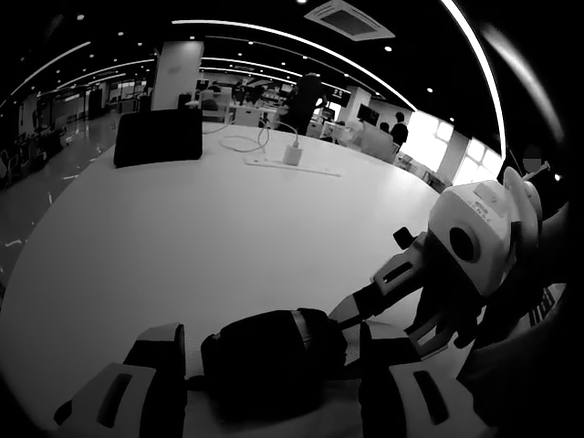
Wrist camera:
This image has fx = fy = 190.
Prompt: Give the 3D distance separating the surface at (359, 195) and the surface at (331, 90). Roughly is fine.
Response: around 3484 millimetres

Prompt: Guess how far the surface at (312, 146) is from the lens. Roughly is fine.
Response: around 848 millimetres

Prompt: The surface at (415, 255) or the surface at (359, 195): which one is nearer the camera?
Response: the surface at (415, 255)

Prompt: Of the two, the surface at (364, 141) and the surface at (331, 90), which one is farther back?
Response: the surface at (331, 90)

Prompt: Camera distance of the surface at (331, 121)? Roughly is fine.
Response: around 3404 millimetres

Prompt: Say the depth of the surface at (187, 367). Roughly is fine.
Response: around 113 millimetres

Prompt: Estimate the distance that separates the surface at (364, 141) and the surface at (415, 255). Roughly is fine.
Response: around 1571 millimetres

